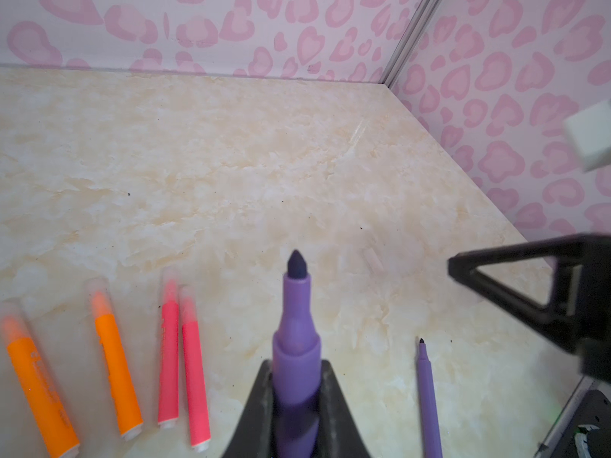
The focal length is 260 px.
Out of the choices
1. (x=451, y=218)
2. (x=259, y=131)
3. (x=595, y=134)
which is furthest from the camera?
(x=451, y=218)

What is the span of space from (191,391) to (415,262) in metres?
0.345

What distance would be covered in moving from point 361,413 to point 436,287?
0.705 ft

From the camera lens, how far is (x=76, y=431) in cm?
19.2

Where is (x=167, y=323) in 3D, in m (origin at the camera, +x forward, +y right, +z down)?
(0.242, -0.133, 0.085)

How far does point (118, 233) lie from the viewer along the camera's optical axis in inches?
11.10

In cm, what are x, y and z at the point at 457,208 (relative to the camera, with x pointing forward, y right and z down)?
(53.6, 30.7, -3.9)

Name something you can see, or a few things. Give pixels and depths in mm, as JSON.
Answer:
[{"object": "purple pen", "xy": [296, 317], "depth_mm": 67}]

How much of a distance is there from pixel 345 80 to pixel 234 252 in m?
0.617

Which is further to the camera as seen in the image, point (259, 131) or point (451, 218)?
point (451, 218)

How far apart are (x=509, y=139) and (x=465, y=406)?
548 mm

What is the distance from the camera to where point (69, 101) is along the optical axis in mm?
353

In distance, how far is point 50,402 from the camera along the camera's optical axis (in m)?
0.188

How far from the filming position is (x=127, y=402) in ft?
0.664

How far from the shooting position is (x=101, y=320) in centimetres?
22.5

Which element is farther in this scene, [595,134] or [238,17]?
[238,17]

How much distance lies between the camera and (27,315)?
21.7cm

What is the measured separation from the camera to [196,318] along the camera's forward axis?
26.4cm
